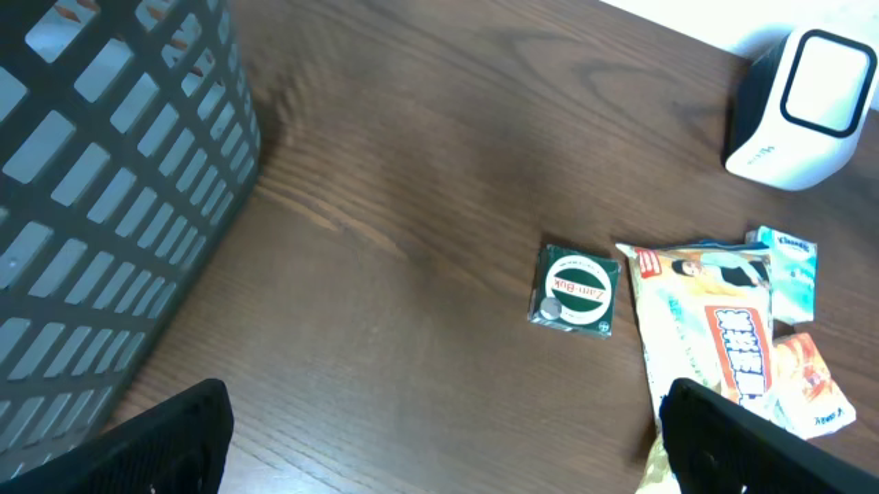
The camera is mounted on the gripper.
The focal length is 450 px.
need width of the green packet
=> 2.5 inches
